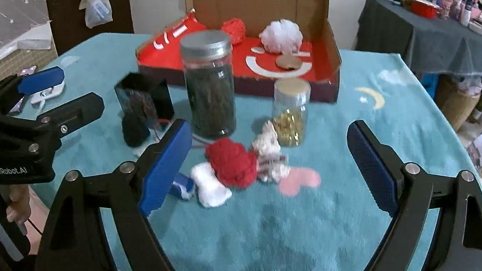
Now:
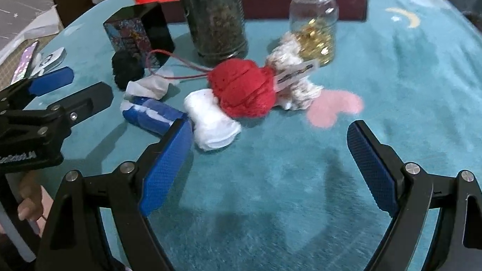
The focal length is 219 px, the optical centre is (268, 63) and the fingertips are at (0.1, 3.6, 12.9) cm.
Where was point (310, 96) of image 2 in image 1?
[281, 175]
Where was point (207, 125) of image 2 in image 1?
[207, 190]
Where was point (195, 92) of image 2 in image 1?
[198, 165]
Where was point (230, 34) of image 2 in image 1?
[224, 118]
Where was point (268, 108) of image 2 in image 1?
[251, 182]
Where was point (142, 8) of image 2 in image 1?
[151, 83]
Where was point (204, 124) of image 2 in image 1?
[205, 189]
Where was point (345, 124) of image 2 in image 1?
[305, 194]
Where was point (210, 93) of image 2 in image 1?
[209, 166]
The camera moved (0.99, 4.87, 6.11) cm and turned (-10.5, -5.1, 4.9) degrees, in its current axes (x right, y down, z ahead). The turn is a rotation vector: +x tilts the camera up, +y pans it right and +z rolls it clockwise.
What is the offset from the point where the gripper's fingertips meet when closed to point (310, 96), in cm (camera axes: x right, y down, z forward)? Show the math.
In image 1: (281, 175)
Lens distortion: too large to triangulate
Depth ≈ 14.7 cm
Right of the camera = (x - centre x) · depth / focal length = (310 - 268) · 14.7 / 219 = 2.8 cm
Down from the camera = (y - centre y) · depth / focal length = (96 - 63) · 14.7 / 219 = 2.2 cm
From the fingertips = (right, down, depth) - fingertips = (2.8, 2.2, 14.7) - (0.1, 3.6, 12.9) = (2.7, -1.4, 1.8) cm
Between the fingers? no
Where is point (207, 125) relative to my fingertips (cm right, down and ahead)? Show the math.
In image 1: (207, 190)
Lens distortion: too large to triangulate
Depth ≈ 13.7 cm
Right of the camera ≈ -4.0 cm
Down from the camera ≈ 4.2 cm
From the fingertips = (right, down, depth) - fingertips = (-4.0, 4.2, 13.7) - (0.1, 3.6, 12.9) = (-4.1, 0.6, 0.8) cm
Between the fingers? maybe
